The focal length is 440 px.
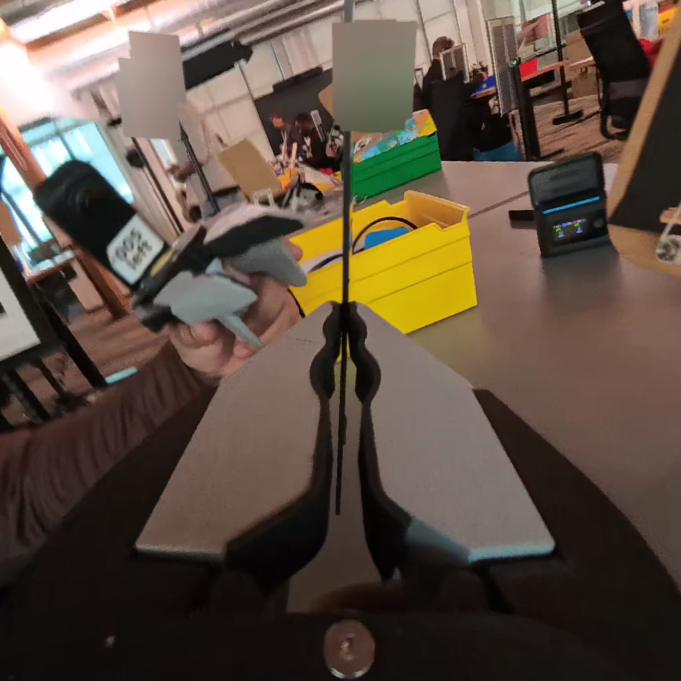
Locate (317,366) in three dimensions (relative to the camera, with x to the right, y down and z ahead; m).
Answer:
(-0.005, 0.006, 0.103)

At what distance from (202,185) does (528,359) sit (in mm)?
1642

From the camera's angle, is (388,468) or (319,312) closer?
(388,468)

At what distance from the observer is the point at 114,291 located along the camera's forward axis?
481.6cm

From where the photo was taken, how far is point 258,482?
0.243 feet

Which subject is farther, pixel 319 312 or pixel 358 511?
pixel 358 511

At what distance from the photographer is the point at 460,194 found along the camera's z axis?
90.9cm

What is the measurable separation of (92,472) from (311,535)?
390 mm

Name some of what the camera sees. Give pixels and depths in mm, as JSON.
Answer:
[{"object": "bench", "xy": [616, 418], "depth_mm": 263}]

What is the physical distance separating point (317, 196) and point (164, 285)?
4.708 feet

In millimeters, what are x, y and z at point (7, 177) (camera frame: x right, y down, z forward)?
(-3660, -1789, 4907)

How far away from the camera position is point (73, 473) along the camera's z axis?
39.0cm

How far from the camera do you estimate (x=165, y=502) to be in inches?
2.78

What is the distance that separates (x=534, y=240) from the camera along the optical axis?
560 mm

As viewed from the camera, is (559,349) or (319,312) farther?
(559,349)

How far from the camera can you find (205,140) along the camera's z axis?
5.933 feet

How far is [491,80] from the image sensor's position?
4.365 metres

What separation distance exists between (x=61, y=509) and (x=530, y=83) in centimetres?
498.6
